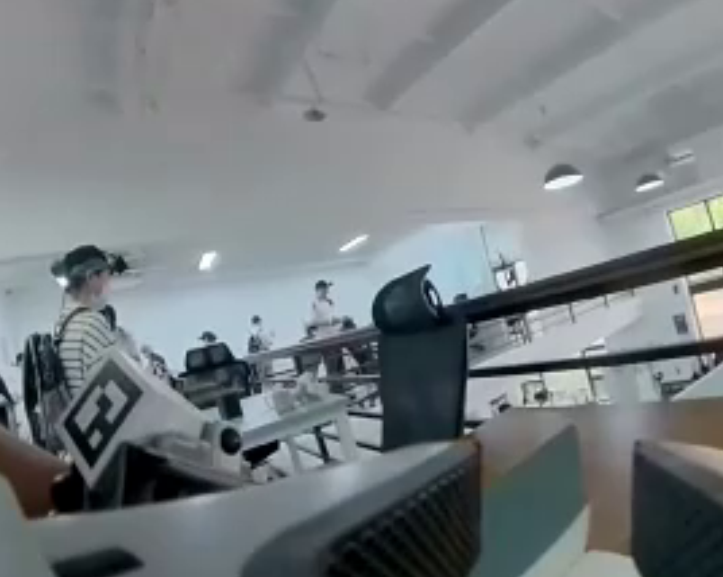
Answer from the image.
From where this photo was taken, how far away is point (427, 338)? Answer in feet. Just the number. 3.7
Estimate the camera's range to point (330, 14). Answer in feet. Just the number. 10.0
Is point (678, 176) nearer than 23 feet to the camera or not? yep
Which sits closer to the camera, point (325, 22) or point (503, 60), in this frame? point (325, 22)
